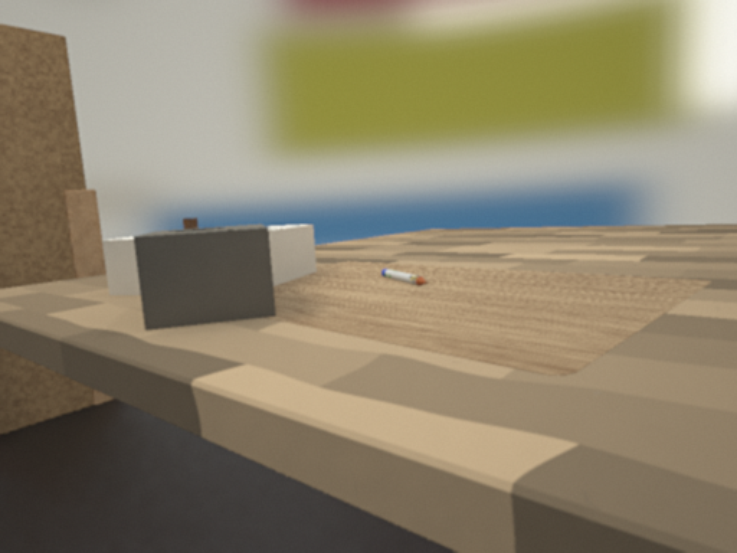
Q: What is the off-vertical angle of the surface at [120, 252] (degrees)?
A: 0°
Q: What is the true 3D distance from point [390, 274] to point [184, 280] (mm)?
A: 225 millimeters
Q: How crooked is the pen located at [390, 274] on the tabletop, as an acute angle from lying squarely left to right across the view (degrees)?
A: 67°
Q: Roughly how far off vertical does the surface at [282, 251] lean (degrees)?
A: 0°
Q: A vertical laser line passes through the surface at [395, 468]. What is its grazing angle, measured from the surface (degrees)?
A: 0°
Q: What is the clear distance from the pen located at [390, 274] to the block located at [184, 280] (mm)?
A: 128 millimeters
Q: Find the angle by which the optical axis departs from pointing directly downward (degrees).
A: 82°
